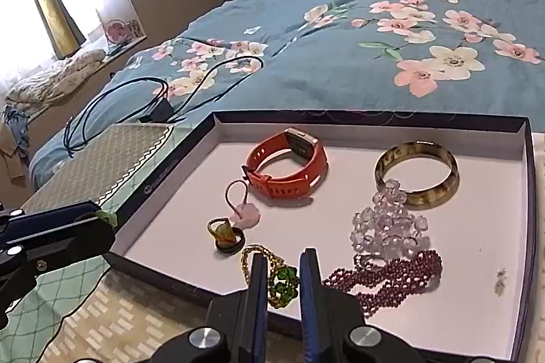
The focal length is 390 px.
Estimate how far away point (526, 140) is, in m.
0.237
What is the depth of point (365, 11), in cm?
71.8
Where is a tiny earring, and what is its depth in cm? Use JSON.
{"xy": [245, 215], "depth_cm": 28.9}
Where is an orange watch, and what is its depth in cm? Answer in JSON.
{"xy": [294, 141], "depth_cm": 32.7}
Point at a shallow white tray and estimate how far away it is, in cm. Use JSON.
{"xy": [478, 235], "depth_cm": 21.6}
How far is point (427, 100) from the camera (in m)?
0.462
